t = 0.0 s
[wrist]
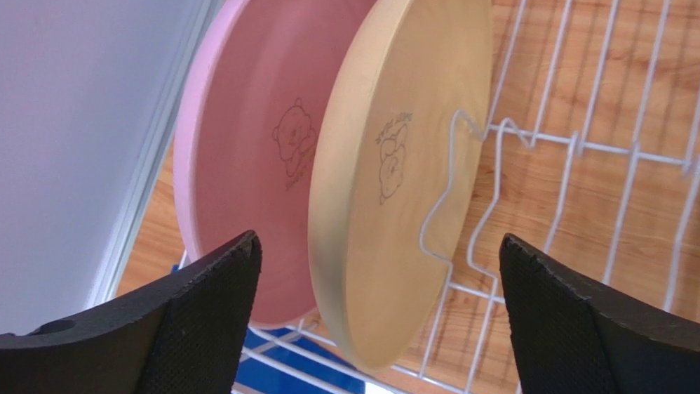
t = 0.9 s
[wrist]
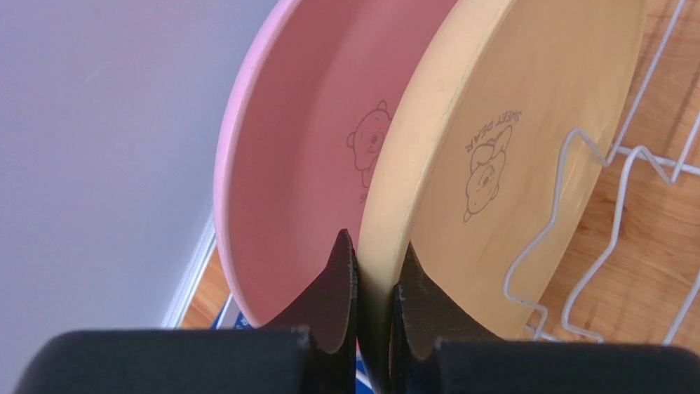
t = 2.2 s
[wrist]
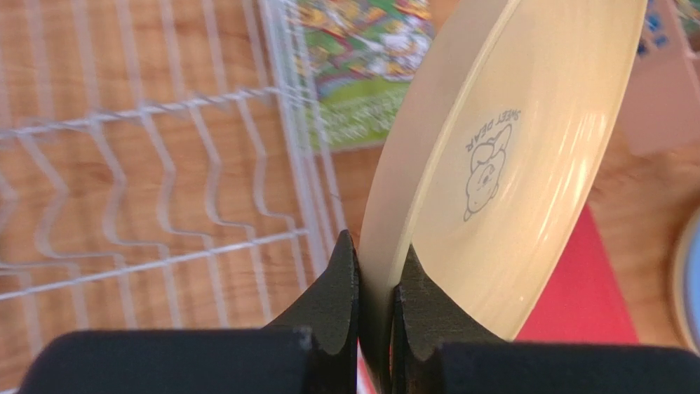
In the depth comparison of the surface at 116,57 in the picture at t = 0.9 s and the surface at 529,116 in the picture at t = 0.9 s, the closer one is the surface at 529,116 in the picture at t = 0.9 s.
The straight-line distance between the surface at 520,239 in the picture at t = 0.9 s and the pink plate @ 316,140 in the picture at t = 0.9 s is 10.6 cm.
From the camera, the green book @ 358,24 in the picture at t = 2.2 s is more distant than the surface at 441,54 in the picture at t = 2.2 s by 26.1 cm.
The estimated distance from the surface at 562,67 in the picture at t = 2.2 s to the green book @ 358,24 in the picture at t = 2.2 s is 21.5 cm.
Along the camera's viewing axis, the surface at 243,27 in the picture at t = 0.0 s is 19.1 cm out.
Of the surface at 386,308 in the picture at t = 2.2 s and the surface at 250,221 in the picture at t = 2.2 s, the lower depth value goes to the surface at 386,308 in the picture at t = 2.2 s.
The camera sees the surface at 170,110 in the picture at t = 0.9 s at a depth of 41.3 cm.
